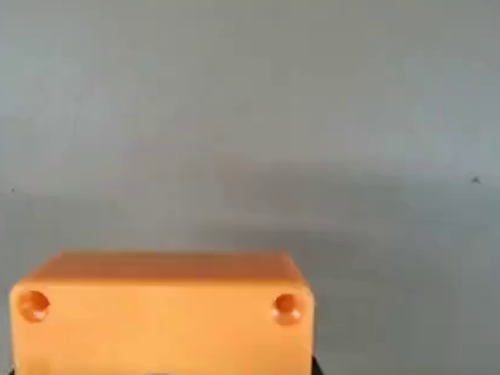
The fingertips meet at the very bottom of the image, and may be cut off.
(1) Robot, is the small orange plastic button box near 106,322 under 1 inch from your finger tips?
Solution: No.
